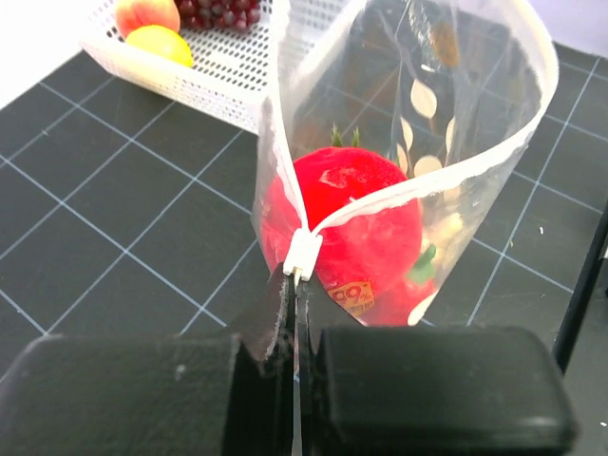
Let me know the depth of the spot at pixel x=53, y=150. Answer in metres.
About 0.456 m.
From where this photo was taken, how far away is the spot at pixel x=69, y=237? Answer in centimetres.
About 39.7 cm.
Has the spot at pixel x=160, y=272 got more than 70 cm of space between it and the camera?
No.
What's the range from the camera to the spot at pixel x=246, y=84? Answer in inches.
About 19.2 in.
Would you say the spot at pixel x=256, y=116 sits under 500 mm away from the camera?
Yes.
